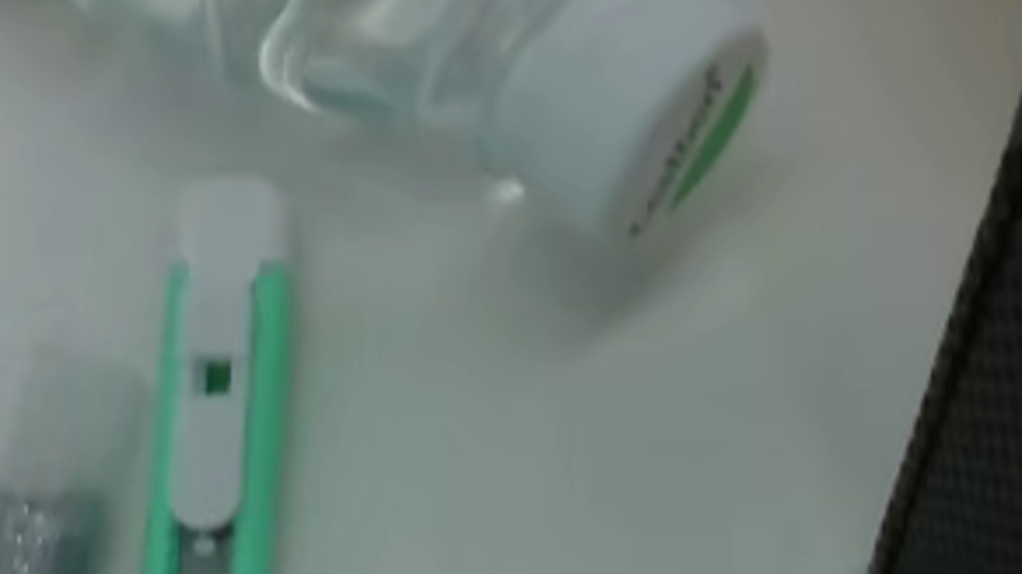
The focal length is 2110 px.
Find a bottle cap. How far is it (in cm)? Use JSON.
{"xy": [621, 103], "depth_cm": 23.5}
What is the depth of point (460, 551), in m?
0.257
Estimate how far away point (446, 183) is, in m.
0.279
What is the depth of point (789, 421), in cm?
26.2
